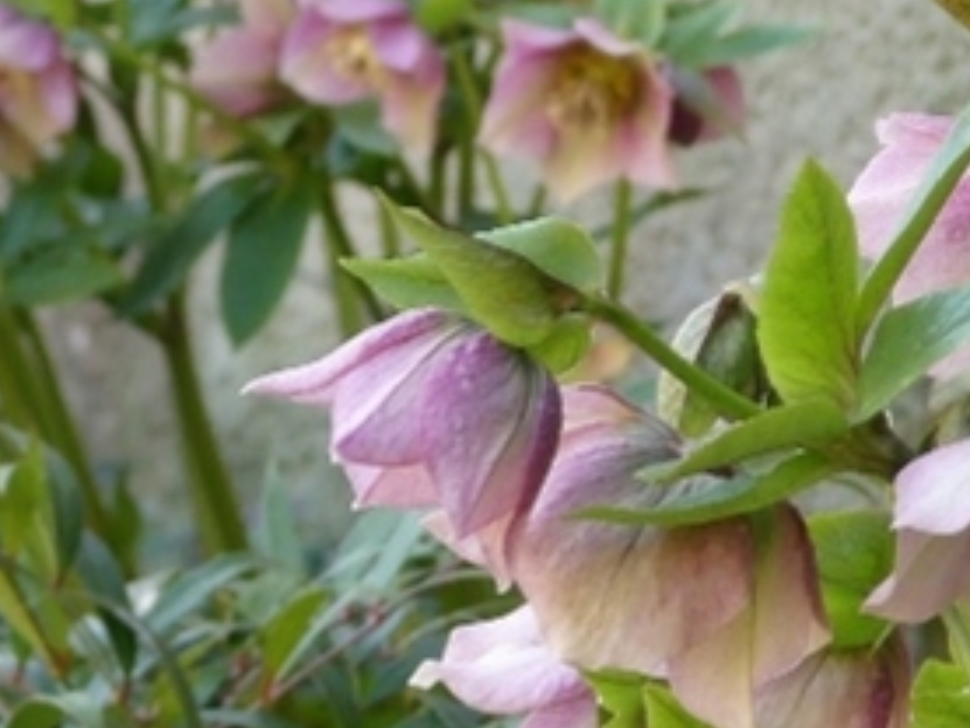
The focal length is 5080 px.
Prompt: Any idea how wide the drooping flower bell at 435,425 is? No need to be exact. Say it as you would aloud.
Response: four centimetres

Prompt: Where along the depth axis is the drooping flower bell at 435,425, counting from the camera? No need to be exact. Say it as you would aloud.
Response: eighty-six centimetres

